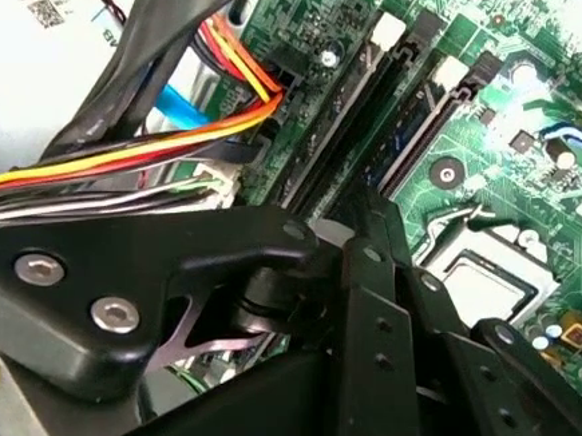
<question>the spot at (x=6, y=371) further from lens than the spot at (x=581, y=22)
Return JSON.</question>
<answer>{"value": false}</answer>
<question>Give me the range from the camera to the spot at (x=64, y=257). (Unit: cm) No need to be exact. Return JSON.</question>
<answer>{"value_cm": 8}</answer>
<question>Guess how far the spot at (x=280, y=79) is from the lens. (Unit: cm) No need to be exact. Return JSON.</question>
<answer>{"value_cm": 15}</answer>
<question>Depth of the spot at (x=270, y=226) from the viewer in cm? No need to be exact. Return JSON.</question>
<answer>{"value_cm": 12}</answer>
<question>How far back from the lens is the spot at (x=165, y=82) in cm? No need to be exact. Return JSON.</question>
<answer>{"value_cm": 13}</answer>
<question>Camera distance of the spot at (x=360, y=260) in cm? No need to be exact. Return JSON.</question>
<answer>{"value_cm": 12}</answer>
